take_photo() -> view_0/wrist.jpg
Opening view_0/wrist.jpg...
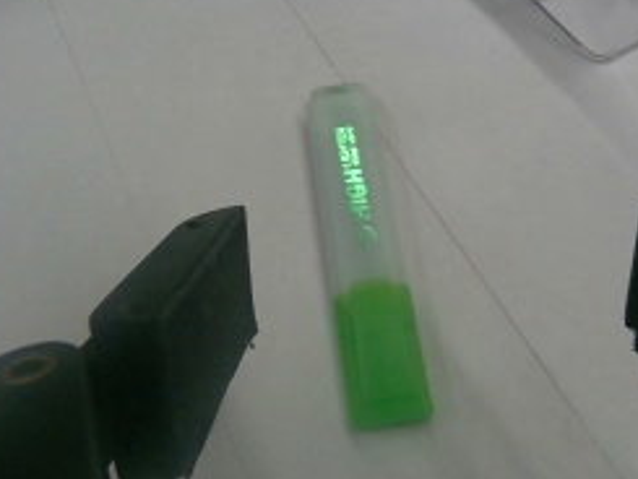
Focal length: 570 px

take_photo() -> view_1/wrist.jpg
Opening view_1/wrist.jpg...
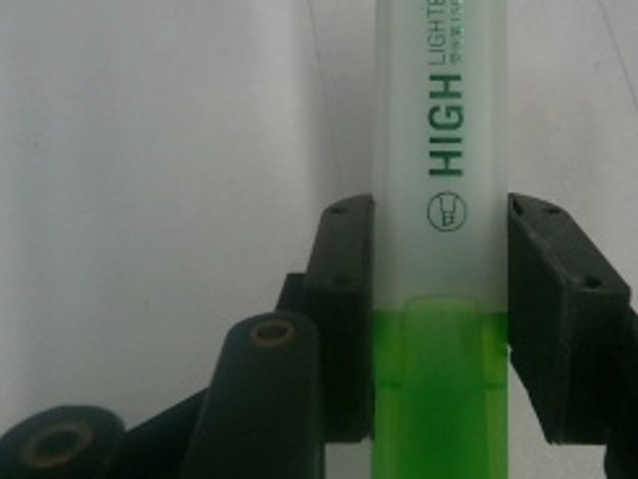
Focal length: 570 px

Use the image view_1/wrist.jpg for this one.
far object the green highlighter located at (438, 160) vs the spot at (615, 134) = spot at (615, 134)
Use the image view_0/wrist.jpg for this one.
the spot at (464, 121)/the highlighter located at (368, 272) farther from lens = spot at (464, 121)
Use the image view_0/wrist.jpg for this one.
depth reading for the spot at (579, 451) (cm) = 16
